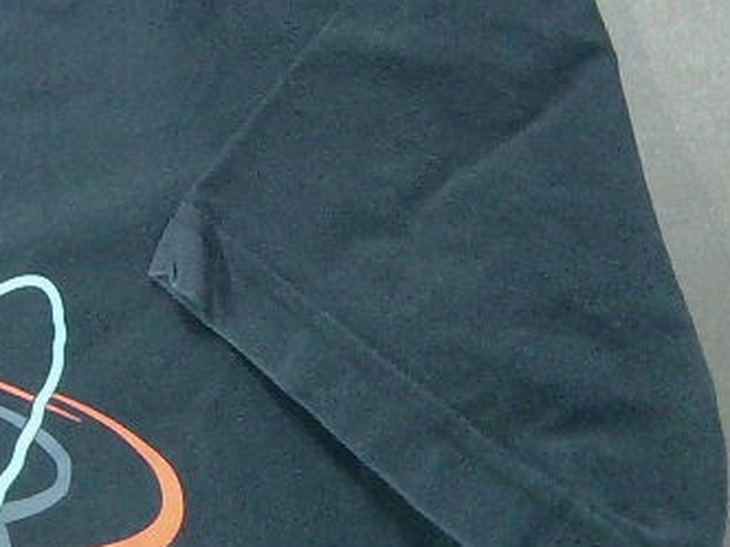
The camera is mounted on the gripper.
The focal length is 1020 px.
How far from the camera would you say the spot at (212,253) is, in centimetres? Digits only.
30
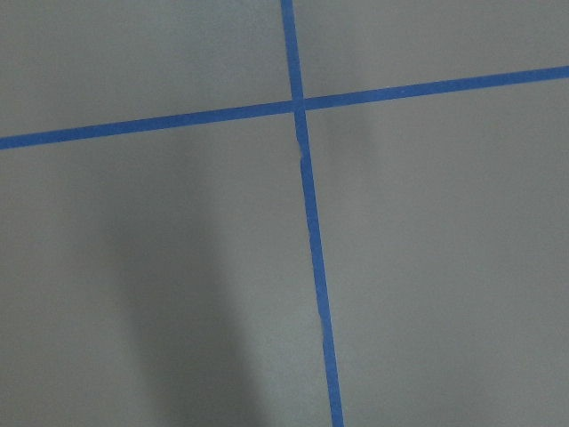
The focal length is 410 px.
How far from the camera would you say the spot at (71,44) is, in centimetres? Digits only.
34
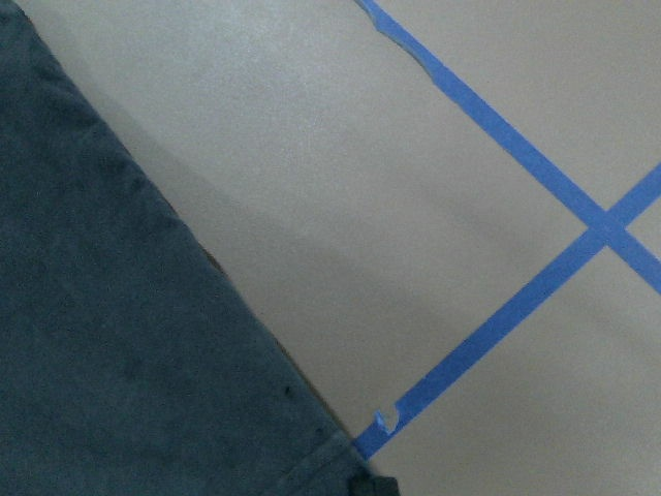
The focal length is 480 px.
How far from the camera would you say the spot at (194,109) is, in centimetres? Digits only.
25
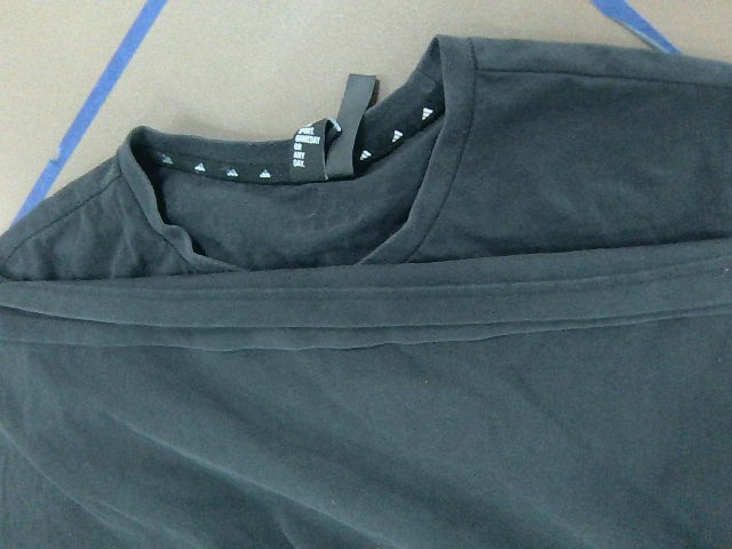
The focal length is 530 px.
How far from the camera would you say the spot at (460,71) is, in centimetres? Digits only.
25
